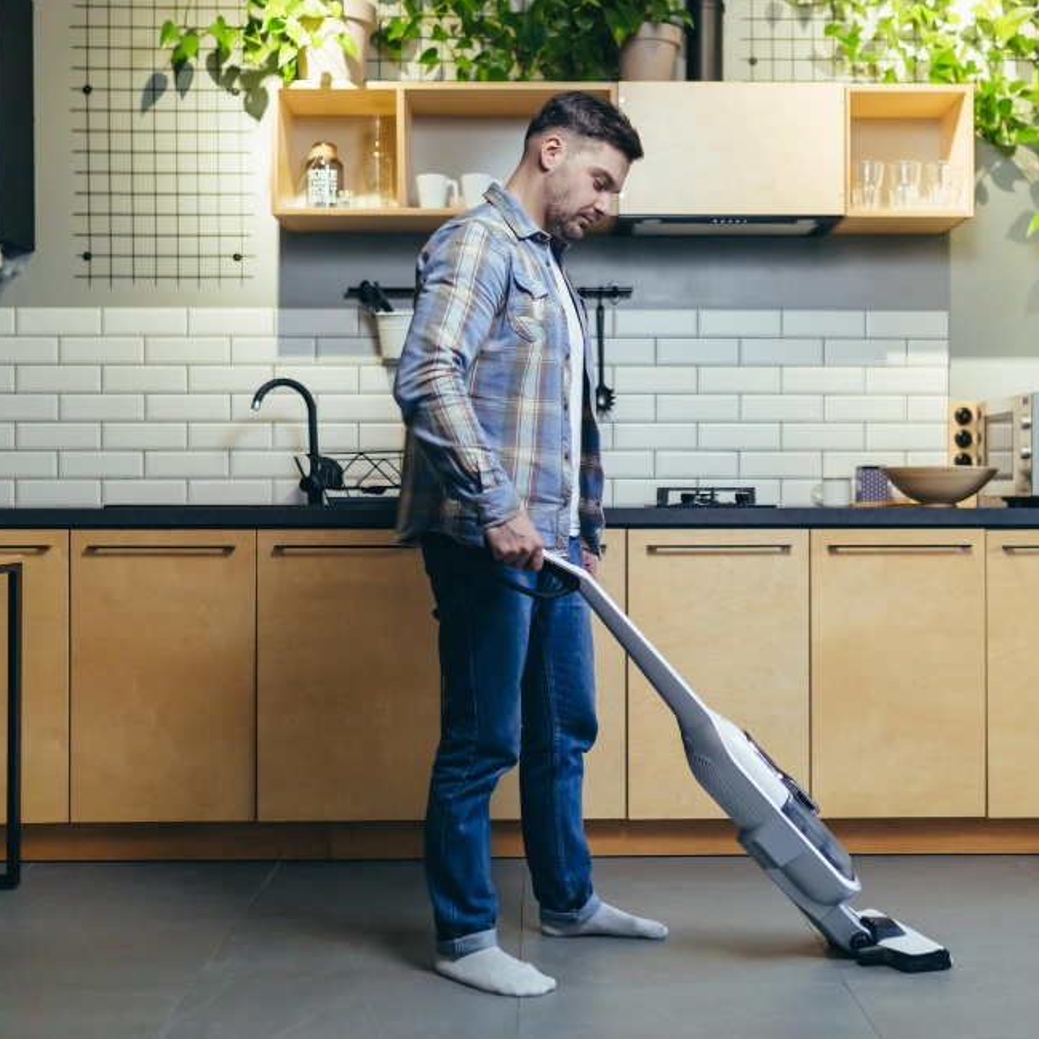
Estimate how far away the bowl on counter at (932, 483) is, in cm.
302.5
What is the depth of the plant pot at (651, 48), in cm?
319.7
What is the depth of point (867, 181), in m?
3.281
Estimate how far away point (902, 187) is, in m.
3.262
